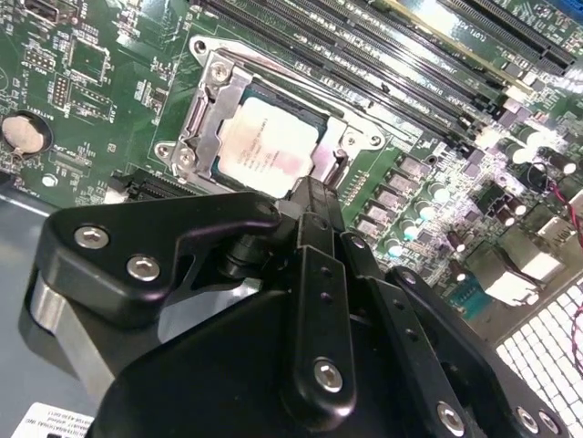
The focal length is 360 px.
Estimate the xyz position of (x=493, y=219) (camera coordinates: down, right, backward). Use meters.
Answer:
(0.001, 0.117, -0.207)

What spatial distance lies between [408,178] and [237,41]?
4.28 inches

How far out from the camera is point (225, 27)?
0.16 meters

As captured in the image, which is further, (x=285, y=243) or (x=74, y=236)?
(x=285, y=243)

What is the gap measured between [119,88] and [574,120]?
0.23 m

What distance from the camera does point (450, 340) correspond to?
0.324 feet

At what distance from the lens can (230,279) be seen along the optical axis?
0.11 meters

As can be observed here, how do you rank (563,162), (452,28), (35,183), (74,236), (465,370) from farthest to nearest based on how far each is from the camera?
(35,183), (563,162), (452,28), (465,370), (74,236)

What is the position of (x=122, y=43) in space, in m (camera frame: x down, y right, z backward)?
(-0.080, -0.077, -0.165)

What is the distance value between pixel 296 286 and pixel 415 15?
0.445 feet

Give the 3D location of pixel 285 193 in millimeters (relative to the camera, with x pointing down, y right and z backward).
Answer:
(-12, -2, -193)

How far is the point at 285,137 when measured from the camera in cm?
17.7

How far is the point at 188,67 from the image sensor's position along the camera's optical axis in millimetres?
170

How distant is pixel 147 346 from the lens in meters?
0.07

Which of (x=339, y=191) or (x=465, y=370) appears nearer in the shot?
(x=465, y=370)

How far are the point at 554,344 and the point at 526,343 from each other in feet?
0.05

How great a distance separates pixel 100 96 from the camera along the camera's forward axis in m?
0.18

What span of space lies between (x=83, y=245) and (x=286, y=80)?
0.418 feet

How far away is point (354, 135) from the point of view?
0.586ft

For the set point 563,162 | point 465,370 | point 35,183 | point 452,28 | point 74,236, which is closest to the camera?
point 74,236

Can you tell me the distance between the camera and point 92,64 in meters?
0.17

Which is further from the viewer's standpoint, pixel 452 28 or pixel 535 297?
pixel 535 297

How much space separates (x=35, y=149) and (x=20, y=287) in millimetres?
72
